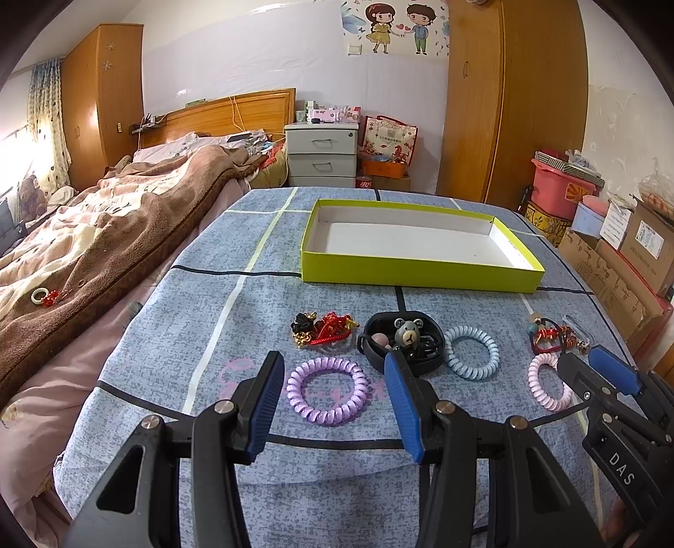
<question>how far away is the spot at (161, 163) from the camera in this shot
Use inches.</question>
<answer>46.0 in</answer>
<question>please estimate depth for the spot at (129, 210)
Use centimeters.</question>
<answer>62.8 cm</answer>
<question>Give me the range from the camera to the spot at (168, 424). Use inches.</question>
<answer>2.6 in</answer>
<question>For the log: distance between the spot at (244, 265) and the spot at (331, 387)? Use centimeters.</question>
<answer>17.1 cm</answer>
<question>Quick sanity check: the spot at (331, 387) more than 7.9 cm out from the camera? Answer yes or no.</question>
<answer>yes</answer>
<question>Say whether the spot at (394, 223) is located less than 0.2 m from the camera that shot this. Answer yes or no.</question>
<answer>no</answer>
